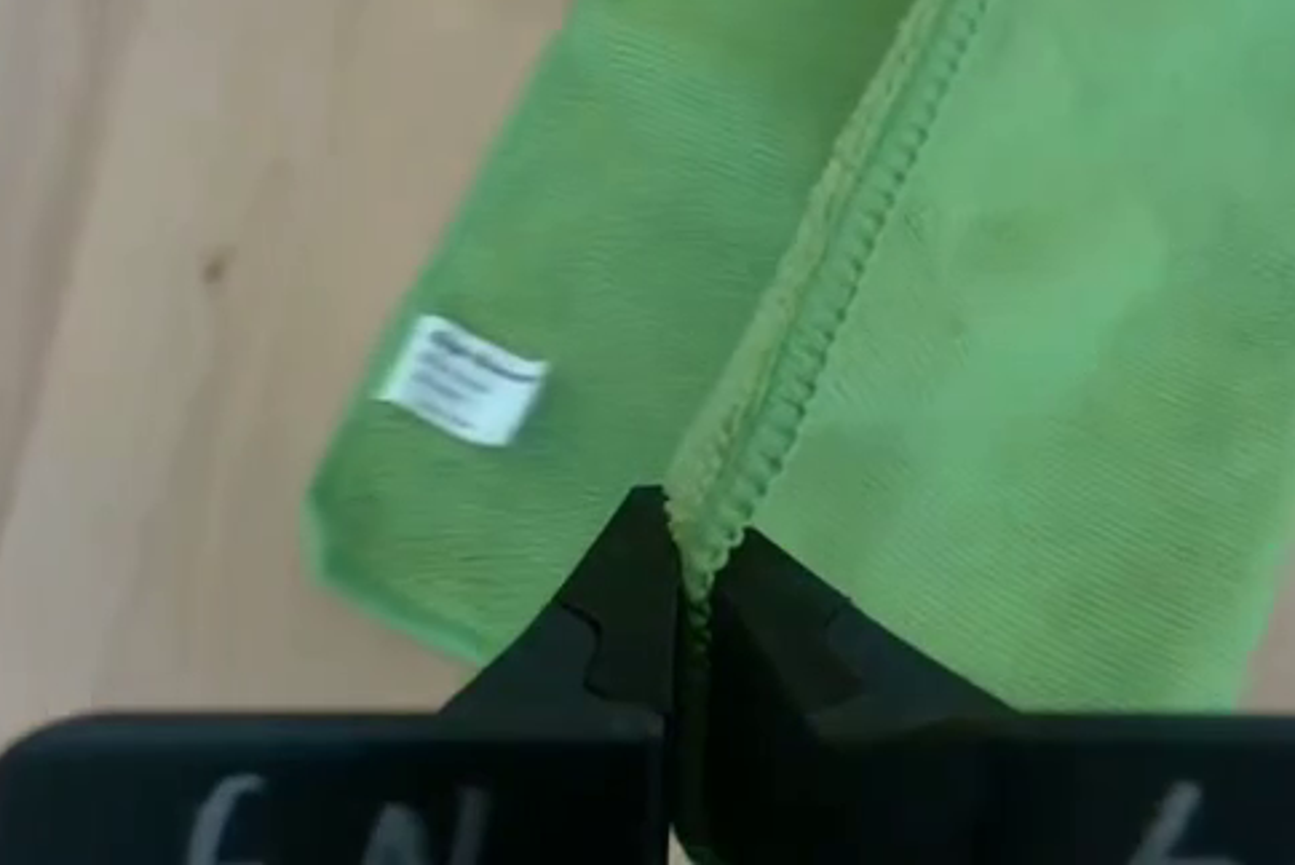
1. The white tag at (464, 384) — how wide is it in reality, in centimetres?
Measured across, the white tag at (464, 384) comes to 1.9cm.
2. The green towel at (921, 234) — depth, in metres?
The distance between the lens and the green towel at (921, 234) is 0.184m.
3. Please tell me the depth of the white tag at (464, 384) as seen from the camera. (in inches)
Seen from the camera, the white tag at (464, 384) lies at a depth of 6.9in.
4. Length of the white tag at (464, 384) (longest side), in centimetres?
In the real world, the longest dimension of the white tag at (464, 384) is about 2.8cm.
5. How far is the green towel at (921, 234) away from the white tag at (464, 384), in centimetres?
The direct distance between the green towel at (921, 234) and the white tag at (464, 384) works out to 10.1cm.
